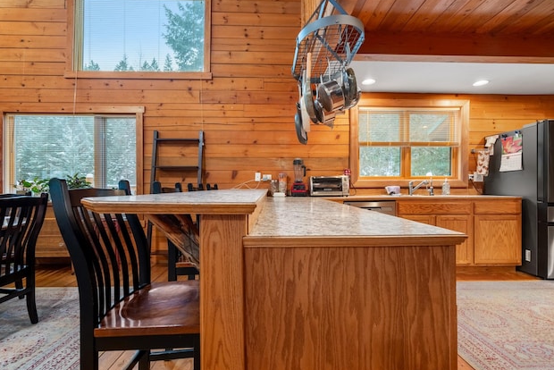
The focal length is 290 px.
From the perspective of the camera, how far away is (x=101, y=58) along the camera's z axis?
3853mm

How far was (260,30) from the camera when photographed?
12.5ft

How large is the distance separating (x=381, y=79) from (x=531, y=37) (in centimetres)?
134

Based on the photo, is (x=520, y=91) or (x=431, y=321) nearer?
(x=431, y=321)

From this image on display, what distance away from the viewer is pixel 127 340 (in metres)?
0.87

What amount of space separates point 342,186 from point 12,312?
3251mm

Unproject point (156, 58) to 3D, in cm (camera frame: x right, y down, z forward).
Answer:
(-160, -168, 389)

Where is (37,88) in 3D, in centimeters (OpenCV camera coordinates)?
(-300, -121, 368)

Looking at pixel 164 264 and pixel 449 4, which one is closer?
pixel 449 4

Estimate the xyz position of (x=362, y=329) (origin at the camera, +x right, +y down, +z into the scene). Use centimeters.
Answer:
(25, 42, 85)

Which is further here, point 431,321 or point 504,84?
point 504,84

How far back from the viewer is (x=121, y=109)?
145 inches

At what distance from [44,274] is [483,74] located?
5.45 meters

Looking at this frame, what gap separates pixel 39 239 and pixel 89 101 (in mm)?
1775

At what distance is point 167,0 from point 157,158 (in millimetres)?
2175

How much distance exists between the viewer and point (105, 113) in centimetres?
368

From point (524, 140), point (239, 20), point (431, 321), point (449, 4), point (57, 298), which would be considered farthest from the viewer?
point (239, 20)

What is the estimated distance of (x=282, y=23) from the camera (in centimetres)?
383

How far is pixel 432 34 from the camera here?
8.43 feet

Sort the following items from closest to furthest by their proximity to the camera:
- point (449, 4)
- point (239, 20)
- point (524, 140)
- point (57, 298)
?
point (449, 4) < point (57, 298) < point (524, 140) < point (239, 20)

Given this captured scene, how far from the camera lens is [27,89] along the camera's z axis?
367cm

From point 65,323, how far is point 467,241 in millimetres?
3908

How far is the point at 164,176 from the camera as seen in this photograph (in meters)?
3.75
